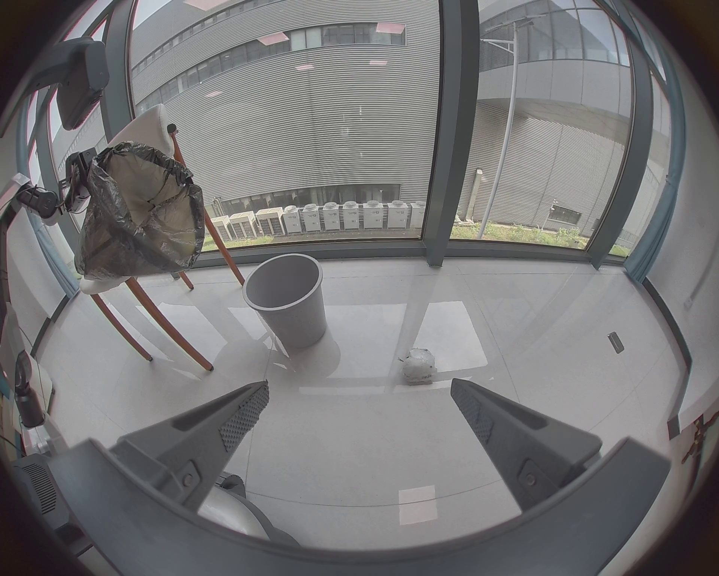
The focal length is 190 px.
What is the depth value of point column 362, row 187 in inches? Digits only.
=> 22.7
Report the depth value at point column 337, row 143. Answer in inches. Digits only.
=> 19.2
camera to point column 522, row 319 distance pls
Answer in inches. Digits only.
=> 18.4
I need to know which is nearer the camera, point column 385, row 218 or point column 264, row 282.
=> point column 264, row 282
Measure point column 362, row 187 to point column 264, row 282, straight line. Answer in inches. Digits only.
=> 16.4
Guess how far point column 304, row 265 is from the lens. Answer in inches. Digits only.
=> 16.6
How far does the camera sit from point column 252, row 222 in inches? Digits only.
=> 27.1
